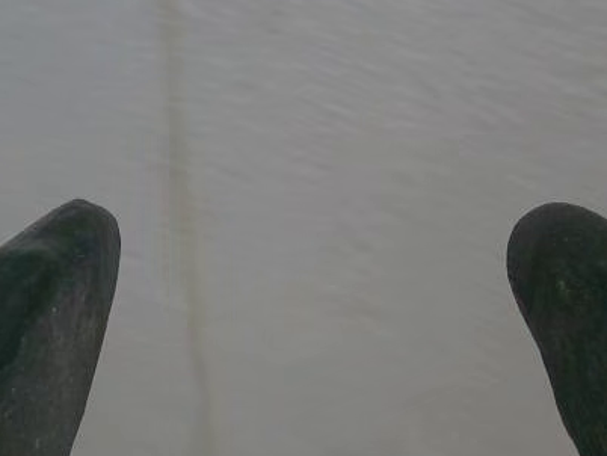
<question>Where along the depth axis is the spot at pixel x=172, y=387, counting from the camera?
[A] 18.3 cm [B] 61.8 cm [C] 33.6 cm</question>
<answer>C</answer>
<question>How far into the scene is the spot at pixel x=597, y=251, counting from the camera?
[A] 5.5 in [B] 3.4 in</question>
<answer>B</answer>
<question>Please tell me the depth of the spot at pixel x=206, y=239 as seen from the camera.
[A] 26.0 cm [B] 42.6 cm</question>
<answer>A</answer>
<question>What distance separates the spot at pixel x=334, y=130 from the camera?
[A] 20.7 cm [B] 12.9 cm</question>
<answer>A</answer>
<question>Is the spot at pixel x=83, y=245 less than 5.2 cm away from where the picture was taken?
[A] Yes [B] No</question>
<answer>B</answer>
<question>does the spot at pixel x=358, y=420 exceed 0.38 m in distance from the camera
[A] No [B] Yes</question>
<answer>A</answer>
